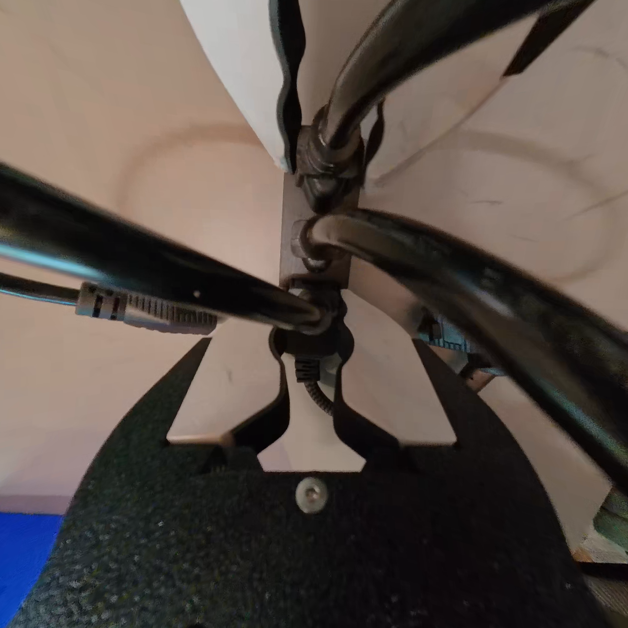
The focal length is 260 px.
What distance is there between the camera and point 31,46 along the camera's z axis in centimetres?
13.5

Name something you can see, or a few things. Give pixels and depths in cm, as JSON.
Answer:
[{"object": "narrow grey-brown power strip", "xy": [288, 237], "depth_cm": 12.3}]

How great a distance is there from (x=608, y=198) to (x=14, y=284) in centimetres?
30.1

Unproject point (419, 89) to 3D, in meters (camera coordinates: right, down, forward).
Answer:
(0.026, -0.054, 0.064)

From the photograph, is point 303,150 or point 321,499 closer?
point 321,499

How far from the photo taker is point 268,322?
2.37 inches

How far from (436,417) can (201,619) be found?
2.29 inches

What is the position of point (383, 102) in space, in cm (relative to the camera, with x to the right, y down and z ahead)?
(1.8, -5.6, 6.9)

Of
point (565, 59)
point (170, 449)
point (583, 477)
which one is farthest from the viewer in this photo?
point (583, 477)

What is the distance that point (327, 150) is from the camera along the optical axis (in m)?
0.08

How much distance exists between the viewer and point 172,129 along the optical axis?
0.477 ft

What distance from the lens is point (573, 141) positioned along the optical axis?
14.4 cm

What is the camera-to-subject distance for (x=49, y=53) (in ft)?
0.45

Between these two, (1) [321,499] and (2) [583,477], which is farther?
(2) [583,477]

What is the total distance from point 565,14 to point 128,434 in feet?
0.40

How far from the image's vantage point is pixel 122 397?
19.5cm

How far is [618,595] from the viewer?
25.7 cm

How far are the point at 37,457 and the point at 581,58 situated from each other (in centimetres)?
44.0
